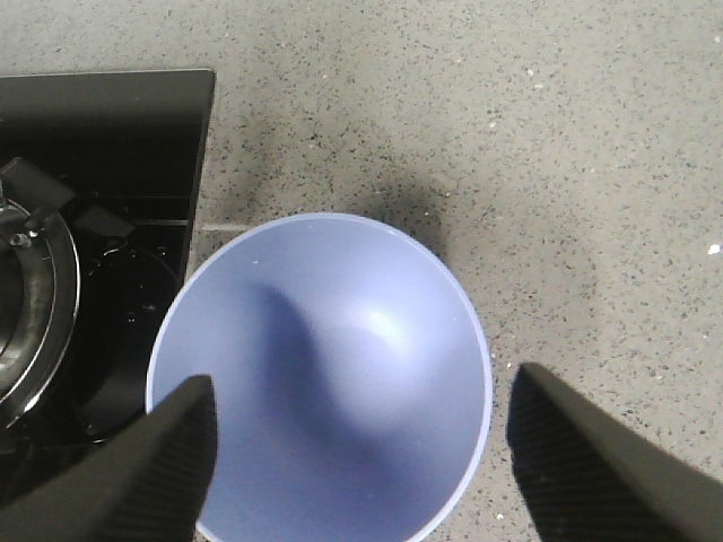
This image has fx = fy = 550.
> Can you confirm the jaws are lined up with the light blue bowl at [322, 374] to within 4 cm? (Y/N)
N
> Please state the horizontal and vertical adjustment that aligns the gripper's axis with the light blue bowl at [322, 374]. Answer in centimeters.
left: 2.2 and down: 9.3
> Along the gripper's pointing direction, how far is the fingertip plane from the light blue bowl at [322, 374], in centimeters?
16.1
